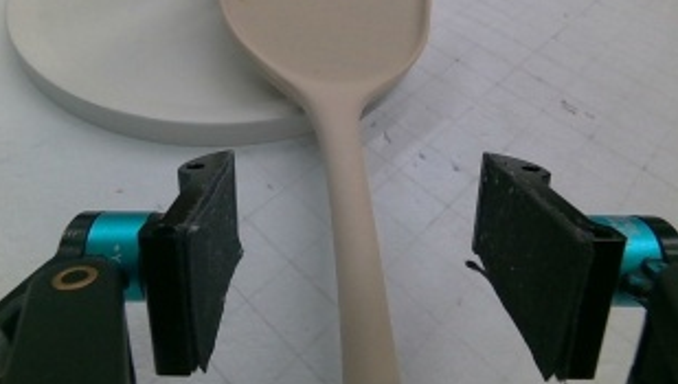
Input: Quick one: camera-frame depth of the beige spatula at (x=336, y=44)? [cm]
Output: 19.7 centimeters
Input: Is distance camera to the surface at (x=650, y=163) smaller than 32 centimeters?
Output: yes
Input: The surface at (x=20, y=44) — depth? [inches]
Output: 7.7 inches
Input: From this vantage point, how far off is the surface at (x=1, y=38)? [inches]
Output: 8.4 inches
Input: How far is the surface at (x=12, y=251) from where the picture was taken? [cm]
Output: 15.2 centimeters
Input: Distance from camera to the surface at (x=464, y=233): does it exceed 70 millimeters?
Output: yes
